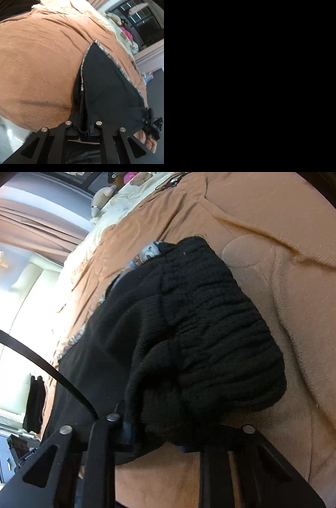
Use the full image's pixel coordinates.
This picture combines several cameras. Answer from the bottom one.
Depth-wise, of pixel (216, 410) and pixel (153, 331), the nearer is pixel (216, 410).
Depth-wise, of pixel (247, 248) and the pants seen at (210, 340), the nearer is the pants seen at (210, 340).
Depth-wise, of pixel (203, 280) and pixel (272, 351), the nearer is pixel (272, 351).
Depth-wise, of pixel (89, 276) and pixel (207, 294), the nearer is pixel (207, 294).
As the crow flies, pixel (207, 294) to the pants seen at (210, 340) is 0.032 m.
